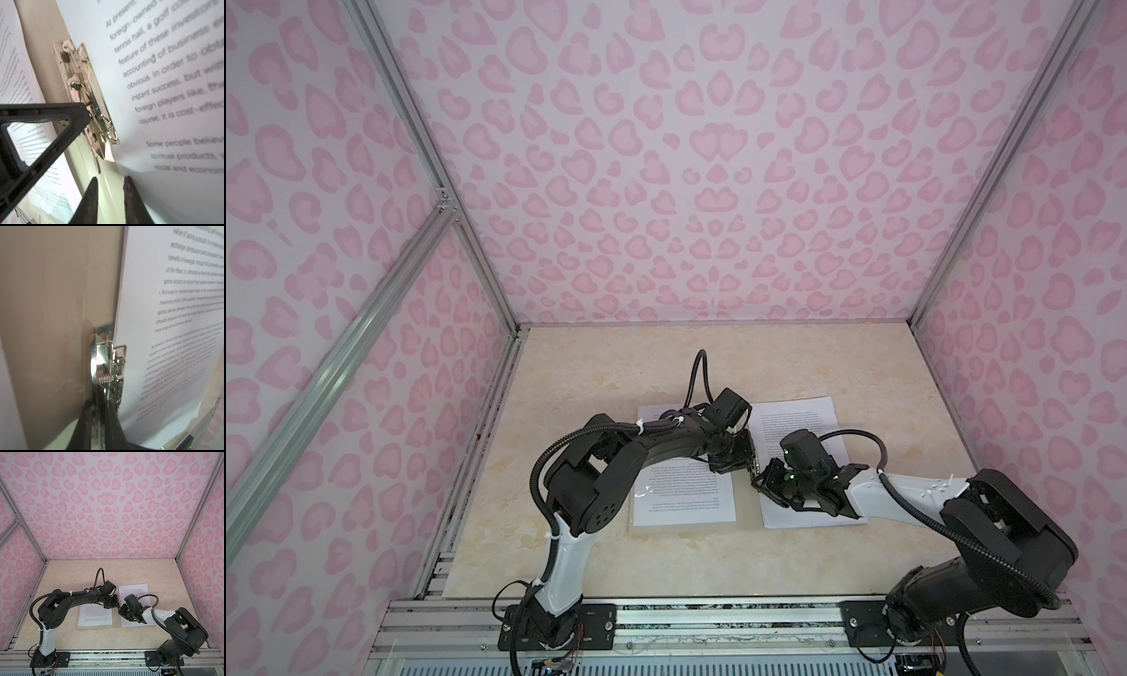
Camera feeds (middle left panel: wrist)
In the hand cam, gripper up or down to aim squarely at the grey-beige cardboard folder at <46, 298>?
Answer:
Up
Could you tell me how far to the left or right the grey-beige cardboard folder at <46, 298> is from the fingers?
Answer:
Left by 0.020 m
Camera distance of the grey-beige cardboard folder at <46, 298>?
Answer:
Approx. 0.052 m
